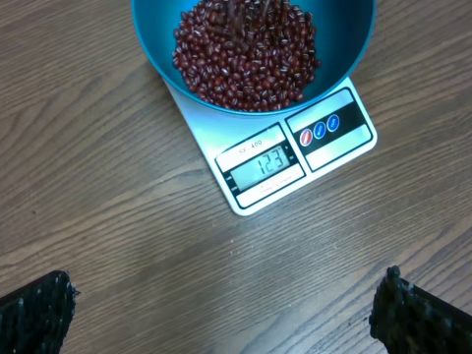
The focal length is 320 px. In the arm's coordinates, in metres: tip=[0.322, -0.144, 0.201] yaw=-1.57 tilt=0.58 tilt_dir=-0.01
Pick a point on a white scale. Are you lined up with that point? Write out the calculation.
White scale: pixel (270, 152)
Spot straight below the gripper: (226, 240)
Offset right in the image ≈ 0.040 m
Offset up in the image ≈ 0.081 m
Image right, in the arm's axes = (cos(yaw), sin(yaw)) = (cos(-1.57), sin(-1.57)) = (0.001, -1.000)
Image up, in the arm's axes = (-sin(yaw), cos(yaw)) = (1.000, 0.001)
Move = offset right × image right + offset up × image up = 0.040 × (0.001, -1.000) + 0.081 × (1.000, 0.001) = (0.081, -0.040) m
Goal = tip + move = (0.322, -0.144) + (0.081, -0.040) = (0.403, -0.184) m
Distance to move = √(0.081² + (-0.040)²) = 0.090 m
Lined up (within 0.02 m)? 0.090 ≥ 0.02, so no
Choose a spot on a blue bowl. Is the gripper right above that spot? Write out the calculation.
Blue bowl: pixel (344, 18)
Spot straight below the gripper: (226, 240)
Offset right in the image ≈ 0.092 m
Offset up in the image ≈ 0.180 m
Image right, in the arm's axes = (cos(yaw), sin(yaw)) = (cos(-1.57), sin(-1.57)) = (0.001, -1.000)
Image up, in the arm's axes = (-sin(yaw), cos(yaw)) = (1.000, 0.001)
Move = offset right × image right + offset up × image up = 0.092 × (0.001, -1.000) + 0.180 × (1.000, 0.001) = (0.180, -0.092) m
Goal = tip + move = (0.322, -0.144) + (0.180, -0.092) = (0.502, -0.236) m
Distance to move = √(0.180² + (-0.092)²) = 0.202 m
Lined up (within 0.02 m)? 0.202 ≥ 0.02, so no
